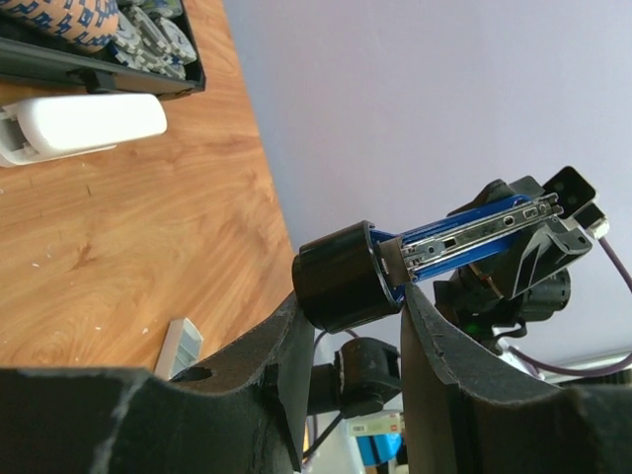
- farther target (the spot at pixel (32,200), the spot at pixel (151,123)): The spot at pixel (151,123)
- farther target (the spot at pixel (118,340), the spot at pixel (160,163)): The spot at pixel (160,163)
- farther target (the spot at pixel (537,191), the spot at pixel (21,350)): The spot at pixel (537,191)
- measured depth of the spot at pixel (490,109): 29.3 inches
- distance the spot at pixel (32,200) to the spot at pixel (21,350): 3.1 inches
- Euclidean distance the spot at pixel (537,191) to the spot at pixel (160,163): 13.1 inches
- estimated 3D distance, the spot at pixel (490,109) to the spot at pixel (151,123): 25.2 inches
